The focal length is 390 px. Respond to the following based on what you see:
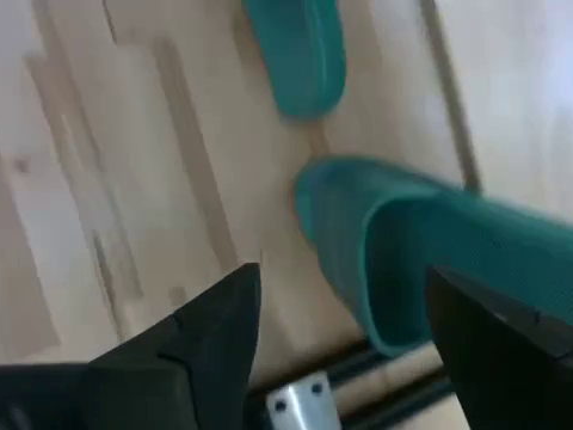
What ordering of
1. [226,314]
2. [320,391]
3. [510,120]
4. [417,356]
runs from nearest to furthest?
[226,314] → [320,391] → [417,356] → [510,120]

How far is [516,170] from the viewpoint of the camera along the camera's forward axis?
0.38m

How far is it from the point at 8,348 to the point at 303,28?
283 mm

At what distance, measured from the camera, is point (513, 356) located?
67 mm

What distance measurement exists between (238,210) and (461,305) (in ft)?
0.77

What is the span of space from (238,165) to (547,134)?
0.33 m

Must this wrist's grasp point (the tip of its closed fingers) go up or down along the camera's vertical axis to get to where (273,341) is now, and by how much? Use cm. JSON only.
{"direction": "down", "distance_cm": 8.1}

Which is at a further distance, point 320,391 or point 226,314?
point 320,391

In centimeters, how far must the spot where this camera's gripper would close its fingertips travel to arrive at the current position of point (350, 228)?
9.7

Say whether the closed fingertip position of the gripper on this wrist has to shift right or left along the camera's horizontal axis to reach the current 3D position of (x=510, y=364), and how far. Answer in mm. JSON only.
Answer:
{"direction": "right", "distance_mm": 22}

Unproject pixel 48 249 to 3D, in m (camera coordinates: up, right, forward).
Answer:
(-0.023, -0.158, 0.271)

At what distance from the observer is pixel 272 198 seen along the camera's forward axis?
31.2 cm

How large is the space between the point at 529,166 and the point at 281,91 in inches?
10.73

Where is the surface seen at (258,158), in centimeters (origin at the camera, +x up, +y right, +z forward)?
(4.5, -2.1, 31.1)

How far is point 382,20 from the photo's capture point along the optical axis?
34.6cm

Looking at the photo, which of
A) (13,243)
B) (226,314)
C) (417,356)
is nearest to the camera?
(226,314)

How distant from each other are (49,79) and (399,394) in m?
0.36

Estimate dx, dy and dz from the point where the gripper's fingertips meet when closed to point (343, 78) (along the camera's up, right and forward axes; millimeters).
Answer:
(112, 21, 157)

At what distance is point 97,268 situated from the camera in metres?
0.28

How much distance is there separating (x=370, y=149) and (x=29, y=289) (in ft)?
0.90

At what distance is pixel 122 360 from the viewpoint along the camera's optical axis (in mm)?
58

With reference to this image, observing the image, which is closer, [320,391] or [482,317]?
[482,317]

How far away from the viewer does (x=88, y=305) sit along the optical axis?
0.905 feet

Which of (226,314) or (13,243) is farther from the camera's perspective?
(13,243)

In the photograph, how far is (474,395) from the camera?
80 mm

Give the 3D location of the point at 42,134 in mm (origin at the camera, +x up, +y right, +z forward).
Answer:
(54, -164, 273)

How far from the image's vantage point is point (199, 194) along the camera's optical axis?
0.978 ft
